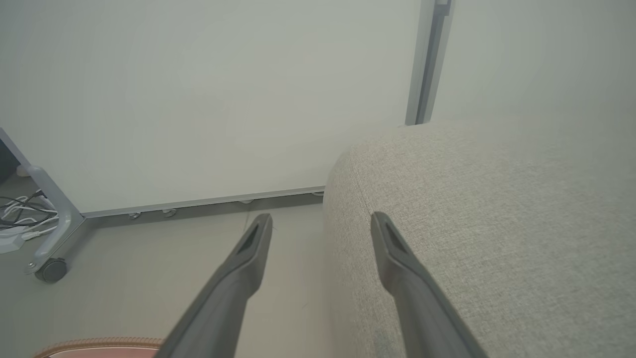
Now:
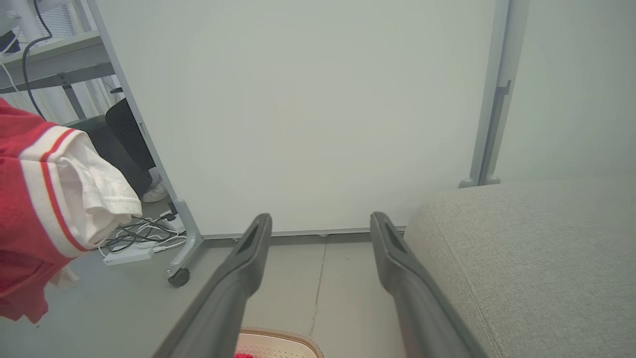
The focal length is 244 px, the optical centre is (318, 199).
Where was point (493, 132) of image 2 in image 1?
[430, 67]
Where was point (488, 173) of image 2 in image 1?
[425, 116]
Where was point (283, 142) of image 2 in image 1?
[164, 77]
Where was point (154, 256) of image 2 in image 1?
[24, 245]
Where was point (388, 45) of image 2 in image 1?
out of view
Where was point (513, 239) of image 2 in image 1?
[454, 189]
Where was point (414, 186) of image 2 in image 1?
[344, 136]
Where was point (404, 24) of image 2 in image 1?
out of view
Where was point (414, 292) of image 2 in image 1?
on the gripper
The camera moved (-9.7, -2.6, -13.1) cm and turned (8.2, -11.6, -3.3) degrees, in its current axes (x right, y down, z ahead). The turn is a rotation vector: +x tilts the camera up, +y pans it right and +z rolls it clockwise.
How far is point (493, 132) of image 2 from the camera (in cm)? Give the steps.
Same point in image 1: (430, 67)
Lens distortion: small
Corrected for the turn = (430, 67) rotated by (-8.2, 11.6, 3.3) degrees = (494, 104)
Parallax in y = 104 − 132 = -28 px
Pixels from centre = 104 − 199 = -95 px
Depth = (focal length × move down − pixels from centre × move ahead) / parallax = (244 × (-2.6) − (-95) × (-13.1)) / (-28) = (-634.4 − 1244.5) / (-28) = -1878.9 / (-28) = 67.1 cm
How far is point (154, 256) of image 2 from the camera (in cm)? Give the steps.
Same point in image 1: (24, 245)
Lens distortion: too large to triangulate
Depth by eye ≈ 99.7 cm
